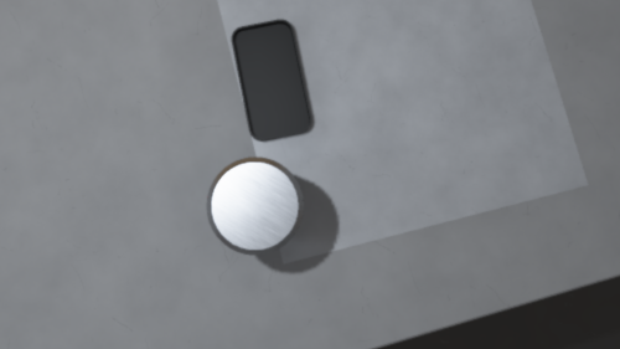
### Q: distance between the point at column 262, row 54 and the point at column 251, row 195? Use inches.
6.8 inches

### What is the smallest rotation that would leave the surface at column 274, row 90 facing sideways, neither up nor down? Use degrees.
90 deg

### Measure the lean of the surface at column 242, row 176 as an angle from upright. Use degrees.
90 deg

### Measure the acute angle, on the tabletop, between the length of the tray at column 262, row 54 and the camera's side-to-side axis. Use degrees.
78 deg

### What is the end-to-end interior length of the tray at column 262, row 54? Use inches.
3.9 inches

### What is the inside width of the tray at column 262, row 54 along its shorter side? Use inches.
2.0 inches

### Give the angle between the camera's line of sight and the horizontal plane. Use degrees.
86 deg

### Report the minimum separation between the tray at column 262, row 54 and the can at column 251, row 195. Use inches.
0.8 inches

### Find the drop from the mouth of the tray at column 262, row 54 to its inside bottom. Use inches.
0.4 inches

